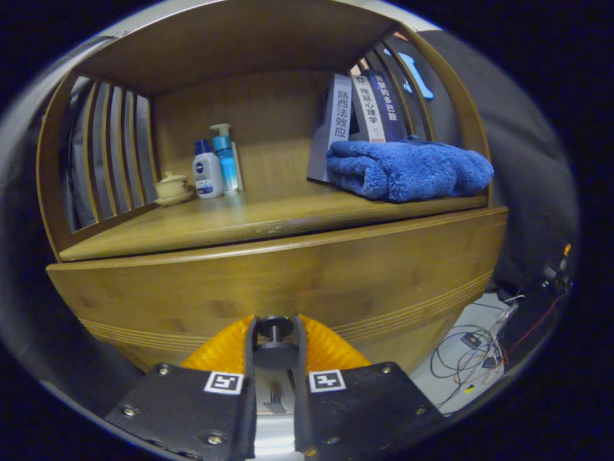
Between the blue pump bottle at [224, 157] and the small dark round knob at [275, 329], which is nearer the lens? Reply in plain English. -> the small dark round knob
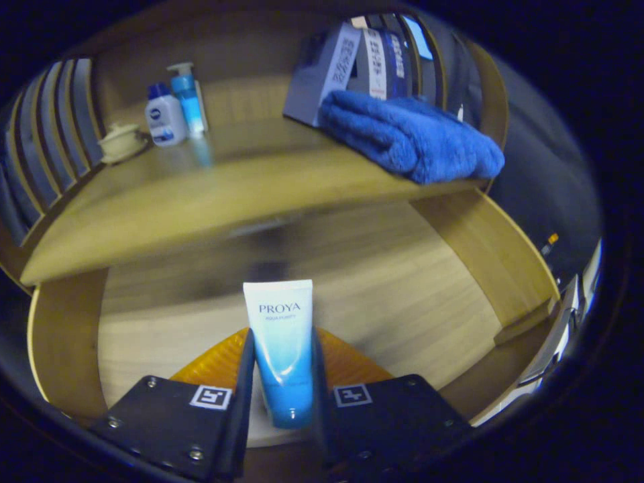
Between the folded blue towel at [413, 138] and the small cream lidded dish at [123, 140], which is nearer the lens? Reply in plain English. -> the folded blue towel
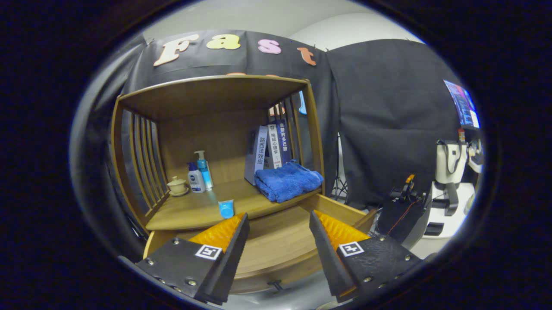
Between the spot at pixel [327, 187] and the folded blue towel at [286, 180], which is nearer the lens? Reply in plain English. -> the folded blue towel at [286, 180]
